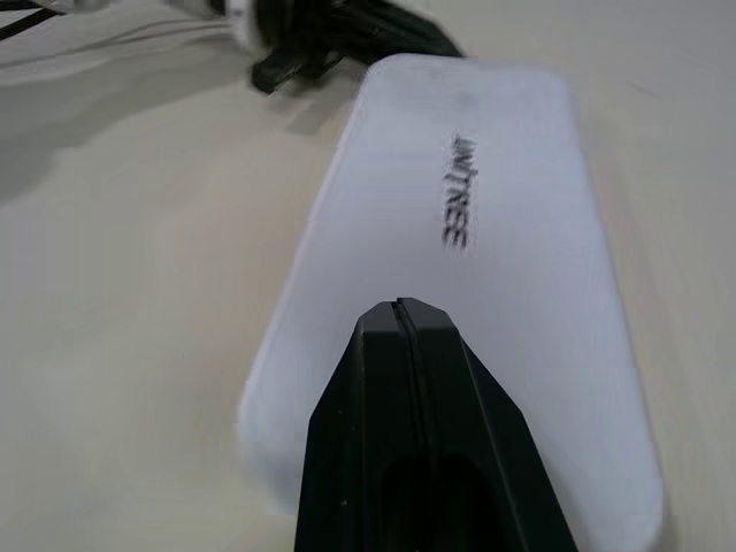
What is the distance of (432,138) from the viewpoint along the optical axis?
147mm

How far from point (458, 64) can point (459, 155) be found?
0.06 m

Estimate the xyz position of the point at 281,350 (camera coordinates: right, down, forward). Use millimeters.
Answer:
(-18, 16, 99)

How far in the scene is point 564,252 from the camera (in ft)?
0.39

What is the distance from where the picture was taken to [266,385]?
0.09 meters

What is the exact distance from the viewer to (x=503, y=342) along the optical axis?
101 mm

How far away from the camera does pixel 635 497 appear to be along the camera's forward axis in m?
0.08

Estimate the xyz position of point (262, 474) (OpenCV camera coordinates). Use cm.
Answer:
(-1.9, 3.9, 8.7)

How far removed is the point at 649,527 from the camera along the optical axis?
0.08 metres

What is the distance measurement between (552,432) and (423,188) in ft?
0.24

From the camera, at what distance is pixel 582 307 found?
0.11 m

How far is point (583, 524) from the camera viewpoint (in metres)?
0.08

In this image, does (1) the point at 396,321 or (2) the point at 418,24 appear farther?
(2) the point at 418,24

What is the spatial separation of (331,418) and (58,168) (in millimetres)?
202

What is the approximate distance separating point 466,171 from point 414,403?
0.09 m

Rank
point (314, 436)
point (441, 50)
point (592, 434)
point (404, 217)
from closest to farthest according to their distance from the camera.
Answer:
point (314, 436) < point (592, 434) < point (404, 217) < point (441, 50)

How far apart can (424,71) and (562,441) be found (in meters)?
0.14

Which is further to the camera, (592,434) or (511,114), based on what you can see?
(511,114)

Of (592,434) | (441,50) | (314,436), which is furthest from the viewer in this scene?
(441,50)

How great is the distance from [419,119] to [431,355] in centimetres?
10.7

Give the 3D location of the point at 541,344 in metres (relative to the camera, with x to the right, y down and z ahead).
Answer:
(0.040, 0.015, 0.101)

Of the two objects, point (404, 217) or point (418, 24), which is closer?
point (404, 217)

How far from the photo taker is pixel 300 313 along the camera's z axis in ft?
0.34
